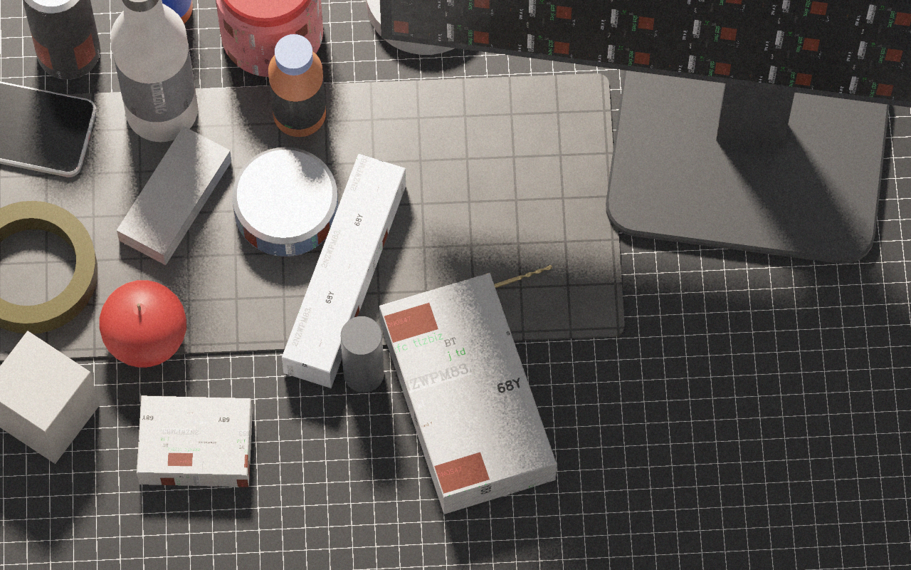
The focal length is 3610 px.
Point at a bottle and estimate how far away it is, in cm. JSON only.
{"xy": [297, 87], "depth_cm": 288.9}
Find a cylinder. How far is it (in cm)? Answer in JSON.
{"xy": [362, 354], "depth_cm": 281.4}
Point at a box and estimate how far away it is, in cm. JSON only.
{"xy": [194, 441], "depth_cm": 284.8}
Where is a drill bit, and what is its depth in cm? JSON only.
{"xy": [521, 277], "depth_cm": 292.5}
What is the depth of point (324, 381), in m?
2.882
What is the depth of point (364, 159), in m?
2.924
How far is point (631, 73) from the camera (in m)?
2.982
